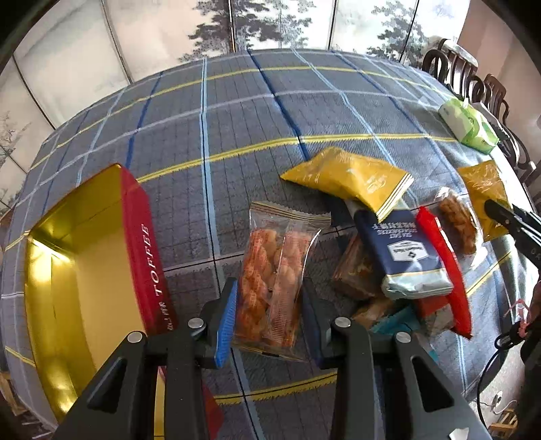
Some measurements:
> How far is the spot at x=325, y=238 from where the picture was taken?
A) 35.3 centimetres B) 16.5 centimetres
B)
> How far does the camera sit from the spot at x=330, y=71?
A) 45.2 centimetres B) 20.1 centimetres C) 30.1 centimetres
C)
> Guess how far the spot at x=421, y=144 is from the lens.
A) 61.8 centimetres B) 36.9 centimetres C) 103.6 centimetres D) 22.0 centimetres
D)
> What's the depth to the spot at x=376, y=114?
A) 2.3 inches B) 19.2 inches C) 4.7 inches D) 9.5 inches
D)
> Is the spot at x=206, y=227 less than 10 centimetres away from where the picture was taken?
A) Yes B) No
B)
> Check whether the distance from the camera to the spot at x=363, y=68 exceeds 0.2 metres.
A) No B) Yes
B)
